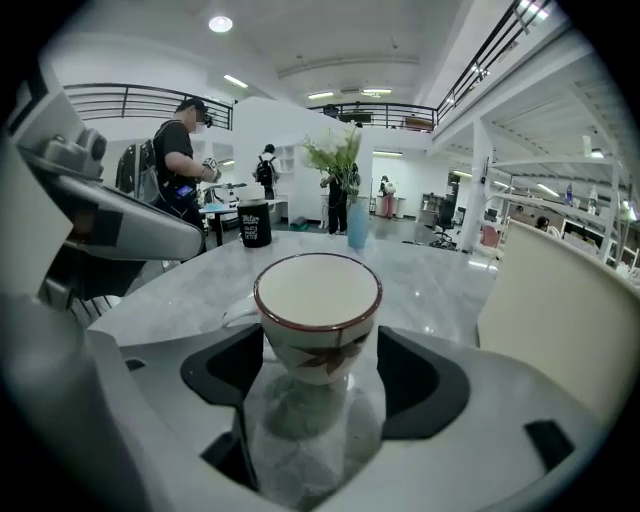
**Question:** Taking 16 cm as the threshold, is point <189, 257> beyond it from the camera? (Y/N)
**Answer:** N

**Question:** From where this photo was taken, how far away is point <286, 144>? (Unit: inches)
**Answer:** about 120.0 in

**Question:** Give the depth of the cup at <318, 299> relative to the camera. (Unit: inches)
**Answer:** about 2.8 in

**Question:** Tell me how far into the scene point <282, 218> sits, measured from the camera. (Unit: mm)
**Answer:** about 3764 mm

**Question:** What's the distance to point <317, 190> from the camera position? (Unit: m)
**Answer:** about 3.288 m

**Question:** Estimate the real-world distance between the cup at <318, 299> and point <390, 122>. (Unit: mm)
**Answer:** about 5551 mm

